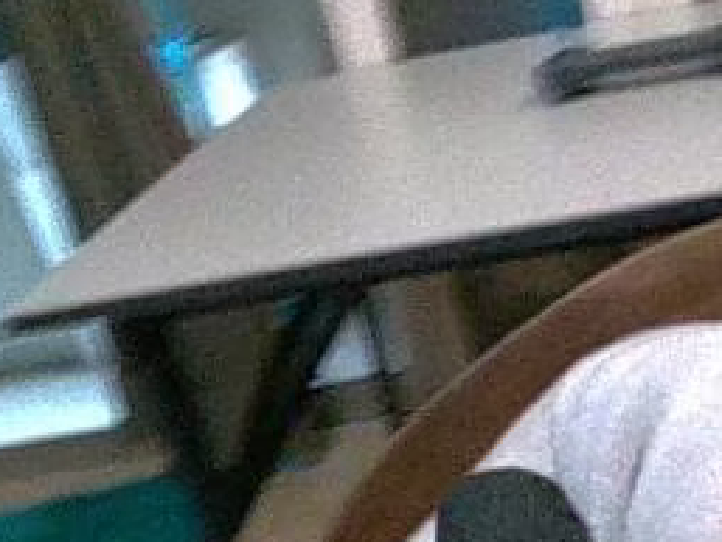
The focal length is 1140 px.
Length of the straight line joining pixel 689,220 and pixel 400,40? Give it in mm. Reply in plain English. Around 717 mm, point to point.
what depth is pixel 689,220 at
Give it in mm. Reply in plain English. The camera is 682 mm from pixel 689,220.
Of pixel 537,478 and pixel 341,518, which lies nearer to the camera? Reply in plain English. That's pixel 537,478.
